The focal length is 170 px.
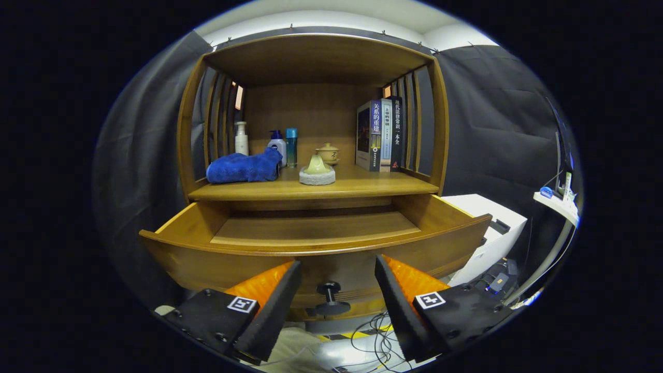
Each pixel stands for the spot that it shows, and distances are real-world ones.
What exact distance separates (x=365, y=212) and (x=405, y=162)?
0.679 feet

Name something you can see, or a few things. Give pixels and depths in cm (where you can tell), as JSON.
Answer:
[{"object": "small lidded ceramic cup", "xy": [328, 153], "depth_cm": 53.8}, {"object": "white box", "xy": [491, 233]}, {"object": "grey stone coaster", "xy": [317, 180], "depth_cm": 32.9}, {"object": "countertop", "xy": [362, 185], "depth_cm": 33.8}, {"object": "blue towel", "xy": [243, 167], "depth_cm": 32.3}]

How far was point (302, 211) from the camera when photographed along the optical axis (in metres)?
0.47

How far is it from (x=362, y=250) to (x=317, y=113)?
0.59 meters

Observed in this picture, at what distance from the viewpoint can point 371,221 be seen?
417mm

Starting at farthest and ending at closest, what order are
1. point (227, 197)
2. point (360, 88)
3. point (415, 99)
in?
point (360, 88) → point (415, 99) → point (227, 197)

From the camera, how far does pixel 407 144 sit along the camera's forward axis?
0.44m

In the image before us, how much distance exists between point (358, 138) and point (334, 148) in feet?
0.35

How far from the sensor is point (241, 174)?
12.93 inches

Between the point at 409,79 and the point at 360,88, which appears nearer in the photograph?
the point at 409,79

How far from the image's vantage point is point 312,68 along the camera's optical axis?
38.0 cm

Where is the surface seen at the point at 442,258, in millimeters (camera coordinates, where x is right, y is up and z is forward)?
(137, -98, 175)

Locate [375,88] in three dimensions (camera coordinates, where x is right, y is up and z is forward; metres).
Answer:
(0.154, 0.485, 0.544)

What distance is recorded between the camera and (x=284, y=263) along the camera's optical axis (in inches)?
5.16

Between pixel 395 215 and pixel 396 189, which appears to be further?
pixel 395 215

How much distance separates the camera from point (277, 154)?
16.34 inches

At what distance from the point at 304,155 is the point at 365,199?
0.30m

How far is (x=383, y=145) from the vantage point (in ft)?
1.51
